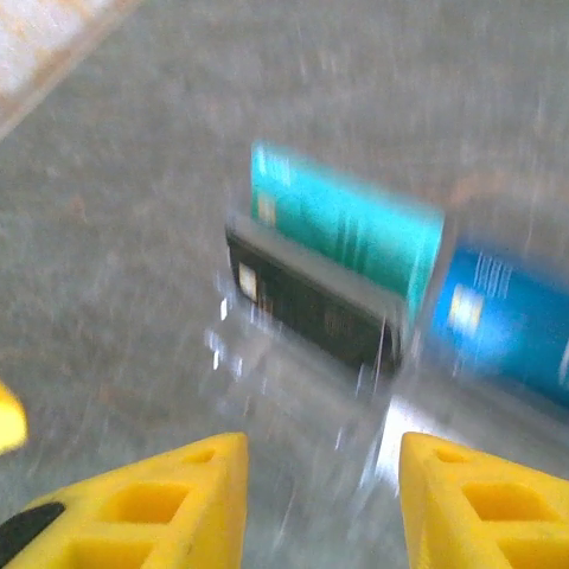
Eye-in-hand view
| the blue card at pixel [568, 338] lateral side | right |
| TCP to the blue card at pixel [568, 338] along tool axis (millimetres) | 47 |
